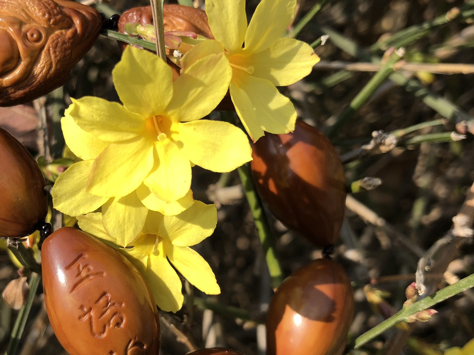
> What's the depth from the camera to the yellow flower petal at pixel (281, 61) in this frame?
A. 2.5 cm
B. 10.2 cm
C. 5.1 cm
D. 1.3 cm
B
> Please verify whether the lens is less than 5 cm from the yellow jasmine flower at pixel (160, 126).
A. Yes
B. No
B
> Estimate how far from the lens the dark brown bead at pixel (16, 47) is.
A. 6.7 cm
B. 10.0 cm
B
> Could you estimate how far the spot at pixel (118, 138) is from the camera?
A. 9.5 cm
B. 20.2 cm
A
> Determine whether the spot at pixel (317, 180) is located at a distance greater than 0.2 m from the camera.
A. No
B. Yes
A
